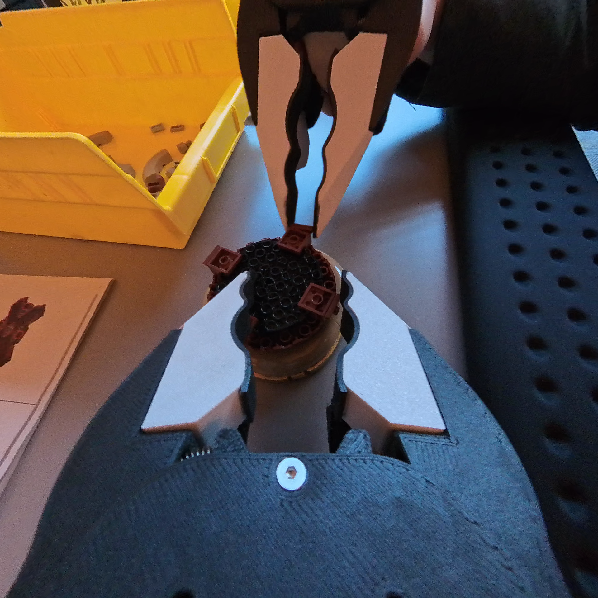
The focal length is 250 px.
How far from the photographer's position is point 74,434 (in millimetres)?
153

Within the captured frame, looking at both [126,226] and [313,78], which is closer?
[313,78]

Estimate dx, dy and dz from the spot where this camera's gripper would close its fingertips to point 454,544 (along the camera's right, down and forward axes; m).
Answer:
(0.026, 0.055, -0.111)

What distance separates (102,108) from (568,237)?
48.5 cm

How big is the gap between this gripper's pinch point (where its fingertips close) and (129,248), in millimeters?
169

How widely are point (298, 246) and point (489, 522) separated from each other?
133 millimetres

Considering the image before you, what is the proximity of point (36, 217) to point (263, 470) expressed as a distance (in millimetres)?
283

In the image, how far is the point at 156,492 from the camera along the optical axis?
0.156 ft

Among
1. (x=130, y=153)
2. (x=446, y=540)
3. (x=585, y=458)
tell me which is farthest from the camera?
(x=130, y=153)

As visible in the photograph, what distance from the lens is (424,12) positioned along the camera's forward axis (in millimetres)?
141

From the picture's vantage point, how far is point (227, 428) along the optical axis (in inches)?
2.76

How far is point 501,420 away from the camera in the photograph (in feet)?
0.403

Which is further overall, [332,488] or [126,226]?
[126,226]

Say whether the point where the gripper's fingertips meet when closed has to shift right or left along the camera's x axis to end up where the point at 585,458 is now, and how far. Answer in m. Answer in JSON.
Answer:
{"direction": "right", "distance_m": 0.125}

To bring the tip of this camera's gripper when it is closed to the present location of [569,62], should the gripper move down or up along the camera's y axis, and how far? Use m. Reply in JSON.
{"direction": "up", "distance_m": 0.166}

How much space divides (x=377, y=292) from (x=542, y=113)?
231 millimetres

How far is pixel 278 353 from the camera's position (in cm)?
13.8

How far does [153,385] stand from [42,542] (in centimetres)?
3.4

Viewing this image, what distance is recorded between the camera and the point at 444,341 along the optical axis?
160 mm

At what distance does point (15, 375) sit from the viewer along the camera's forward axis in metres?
0.174

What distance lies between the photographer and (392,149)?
0.257 metres

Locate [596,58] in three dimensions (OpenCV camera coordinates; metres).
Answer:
(0.224, -0.181, 0.189)

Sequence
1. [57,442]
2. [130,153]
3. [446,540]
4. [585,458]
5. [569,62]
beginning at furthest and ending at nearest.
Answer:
[130,153], [569,62], [57,442], [585,458], [446,540]

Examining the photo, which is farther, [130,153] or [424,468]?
[130,153]

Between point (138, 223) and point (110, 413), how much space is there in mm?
167

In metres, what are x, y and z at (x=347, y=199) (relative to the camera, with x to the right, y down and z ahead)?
(0.044, -0.090, 0.229)

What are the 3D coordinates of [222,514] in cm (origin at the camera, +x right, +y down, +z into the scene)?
(-1.4, 3.9, 4.5)
